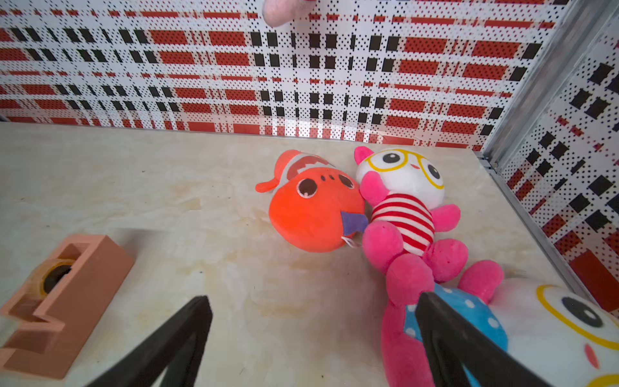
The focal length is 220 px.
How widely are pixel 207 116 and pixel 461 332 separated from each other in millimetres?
591

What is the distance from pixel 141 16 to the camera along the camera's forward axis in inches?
15.71

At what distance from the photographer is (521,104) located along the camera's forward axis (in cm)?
40.5

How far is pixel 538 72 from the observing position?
37.2 cm

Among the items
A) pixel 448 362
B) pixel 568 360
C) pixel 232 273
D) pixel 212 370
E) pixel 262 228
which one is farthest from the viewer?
pixel 262 228

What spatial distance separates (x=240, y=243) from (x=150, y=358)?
0.24 meters

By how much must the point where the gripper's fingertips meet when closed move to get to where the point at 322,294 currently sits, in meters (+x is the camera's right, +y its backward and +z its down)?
(0.013, -0.162, 0.065)

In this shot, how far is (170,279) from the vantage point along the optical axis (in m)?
0.27

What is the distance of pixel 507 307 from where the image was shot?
188 millimetres

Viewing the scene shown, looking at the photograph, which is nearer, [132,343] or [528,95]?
[132,343]

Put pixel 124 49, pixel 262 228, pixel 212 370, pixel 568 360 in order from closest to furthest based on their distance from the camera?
pixel 568 360 < pixel 212 370 < pixel 262 228 < pixel 124 49

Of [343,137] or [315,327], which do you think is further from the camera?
[343,137]

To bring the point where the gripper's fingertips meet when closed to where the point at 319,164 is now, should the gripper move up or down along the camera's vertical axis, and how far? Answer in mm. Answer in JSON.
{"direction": "up", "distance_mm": 80}

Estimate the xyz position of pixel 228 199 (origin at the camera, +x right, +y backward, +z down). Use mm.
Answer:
(-139, -362, 14)

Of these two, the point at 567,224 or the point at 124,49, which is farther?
the point at 124,49

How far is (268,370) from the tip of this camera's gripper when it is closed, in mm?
165

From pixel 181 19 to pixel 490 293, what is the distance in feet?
1.94

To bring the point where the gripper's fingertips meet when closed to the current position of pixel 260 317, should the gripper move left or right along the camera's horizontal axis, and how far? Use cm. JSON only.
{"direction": "left", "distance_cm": 5.8}

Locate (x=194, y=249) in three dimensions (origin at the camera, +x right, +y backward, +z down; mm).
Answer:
(-161, -296, 76)

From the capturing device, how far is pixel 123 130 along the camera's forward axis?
0.51 meters

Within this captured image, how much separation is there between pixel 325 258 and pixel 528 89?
0.46 m

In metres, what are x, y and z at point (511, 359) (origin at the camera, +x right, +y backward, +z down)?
(0.057, -0.062, 0.045)

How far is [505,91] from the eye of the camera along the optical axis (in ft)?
1.34

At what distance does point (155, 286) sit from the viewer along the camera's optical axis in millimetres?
262

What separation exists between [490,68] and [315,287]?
1.522ft

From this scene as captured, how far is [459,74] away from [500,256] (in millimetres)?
306

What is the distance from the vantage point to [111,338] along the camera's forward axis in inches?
8.85
